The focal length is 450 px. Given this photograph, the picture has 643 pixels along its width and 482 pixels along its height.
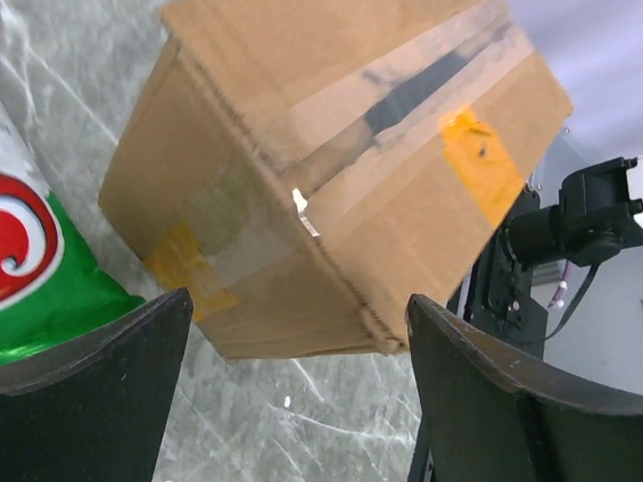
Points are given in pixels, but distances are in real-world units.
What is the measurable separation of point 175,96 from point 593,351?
622 millimetres

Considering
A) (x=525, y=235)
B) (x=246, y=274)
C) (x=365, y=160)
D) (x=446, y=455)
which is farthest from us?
(x=525, y=235)

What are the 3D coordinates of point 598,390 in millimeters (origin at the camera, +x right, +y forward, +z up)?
(45, 72, -25)

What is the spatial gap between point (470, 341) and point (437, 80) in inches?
6.79

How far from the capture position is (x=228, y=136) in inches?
6.43

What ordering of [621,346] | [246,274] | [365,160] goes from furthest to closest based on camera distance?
1. [621,346]
2. [246,274]
3. [365,160]

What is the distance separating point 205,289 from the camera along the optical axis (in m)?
0.255

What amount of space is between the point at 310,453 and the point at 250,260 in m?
0.202

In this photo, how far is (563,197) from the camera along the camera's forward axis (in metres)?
0.460

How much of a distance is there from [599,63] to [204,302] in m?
0.643

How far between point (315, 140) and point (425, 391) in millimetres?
102

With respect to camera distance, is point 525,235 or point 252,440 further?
point 525,235

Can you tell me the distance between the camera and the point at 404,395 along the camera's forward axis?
0.396m

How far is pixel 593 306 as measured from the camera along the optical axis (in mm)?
617

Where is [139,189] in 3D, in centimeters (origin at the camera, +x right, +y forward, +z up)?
(-9.7, 23.5, 2.7)

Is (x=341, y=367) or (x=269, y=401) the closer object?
(x=269, y=401)

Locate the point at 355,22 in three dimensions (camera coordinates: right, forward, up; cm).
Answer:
(1.6, 20.6, 10.1)

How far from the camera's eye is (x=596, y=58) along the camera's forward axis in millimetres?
618

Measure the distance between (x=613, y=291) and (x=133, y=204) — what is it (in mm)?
688

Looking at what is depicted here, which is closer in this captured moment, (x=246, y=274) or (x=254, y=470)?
(x=246, y=274)

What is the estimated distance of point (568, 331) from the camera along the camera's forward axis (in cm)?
56.5

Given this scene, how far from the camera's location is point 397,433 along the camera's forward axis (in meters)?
0.381

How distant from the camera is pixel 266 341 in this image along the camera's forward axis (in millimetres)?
246
